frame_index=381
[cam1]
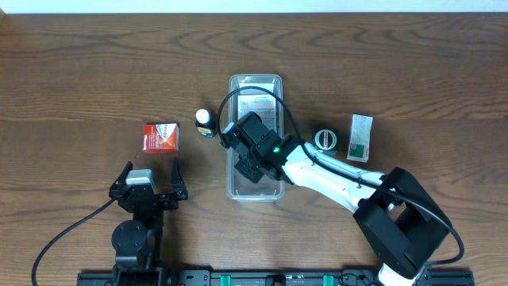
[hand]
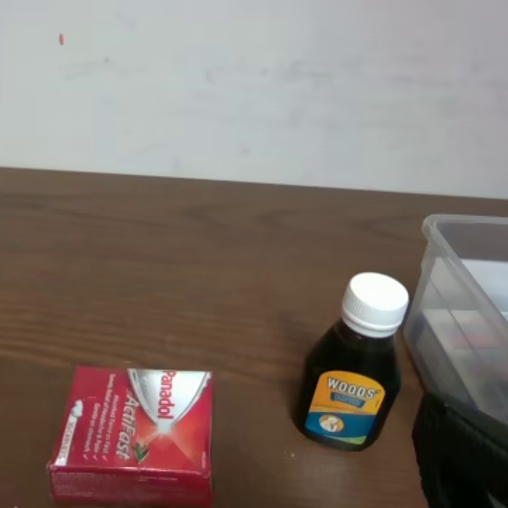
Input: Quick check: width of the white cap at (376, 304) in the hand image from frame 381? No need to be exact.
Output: approx. 3 centimeters
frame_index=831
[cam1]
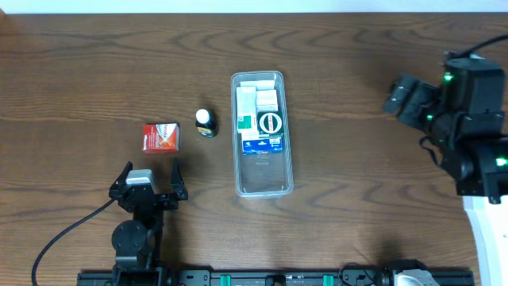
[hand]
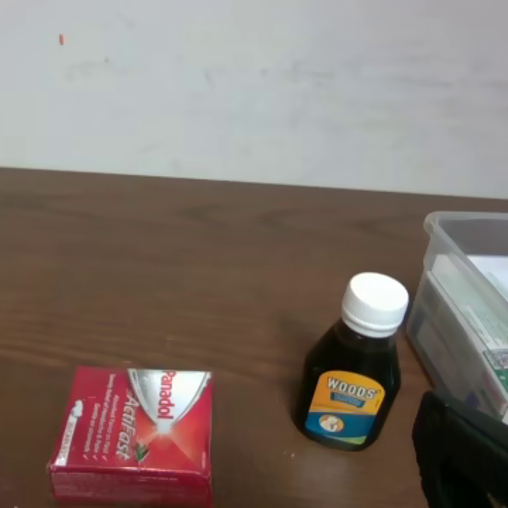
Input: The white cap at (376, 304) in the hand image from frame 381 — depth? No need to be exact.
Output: approx. 23 centimeters
